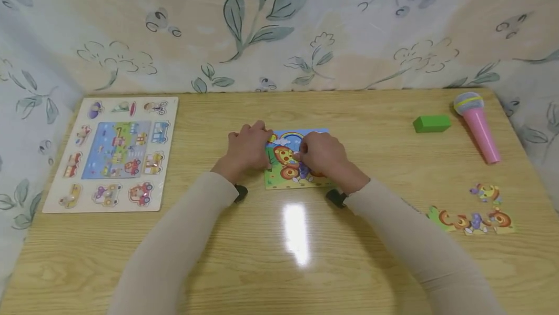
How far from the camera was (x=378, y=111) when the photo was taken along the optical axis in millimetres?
588

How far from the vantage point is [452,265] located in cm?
31.4

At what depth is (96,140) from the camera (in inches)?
20.57

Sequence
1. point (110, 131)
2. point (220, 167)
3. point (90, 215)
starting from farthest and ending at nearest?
1. point (110, 131)
2. point (90, 215)
3. point (220, 167)

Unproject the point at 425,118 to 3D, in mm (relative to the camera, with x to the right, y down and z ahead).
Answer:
(317, -93, 552)

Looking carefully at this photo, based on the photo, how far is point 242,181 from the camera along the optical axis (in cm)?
49.6

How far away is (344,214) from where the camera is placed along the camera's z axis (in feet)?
1.521

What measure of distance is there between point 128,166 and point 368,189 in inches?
18.30

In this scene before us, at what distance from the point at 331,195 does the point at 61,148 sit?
57.8 cm

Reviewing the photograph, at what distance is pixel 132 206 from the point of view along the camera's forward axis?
18.22 inches

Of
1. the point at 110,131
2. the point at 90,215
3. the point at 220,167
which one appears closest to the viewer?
the point at 220,167

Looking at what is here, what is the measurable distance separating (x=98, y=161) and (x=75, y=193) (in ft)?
0.258

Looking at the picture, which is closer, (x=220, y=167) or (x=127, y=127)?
(x=220, y=167)

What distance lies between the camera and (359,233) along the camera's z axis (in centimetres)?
46.1

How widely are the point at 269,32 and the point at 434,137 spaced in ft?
1.396

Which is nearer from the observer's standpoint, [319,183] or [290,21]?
[290,21]

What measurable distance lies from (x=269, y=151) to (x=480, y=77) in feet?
1.759

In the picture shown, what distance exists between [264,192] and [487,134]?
0.485 meters

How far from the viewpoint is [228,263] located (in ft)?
1.402

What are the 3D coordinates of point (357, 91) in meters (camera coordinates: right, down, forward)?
(0.190, -0.179, 0.616)

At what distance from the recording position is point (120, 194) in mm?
473

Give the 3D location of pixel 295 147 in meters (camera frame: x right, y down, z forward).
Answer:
(0.034, -0.023, 0.533)

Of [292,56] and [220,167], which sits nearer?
[220,167]
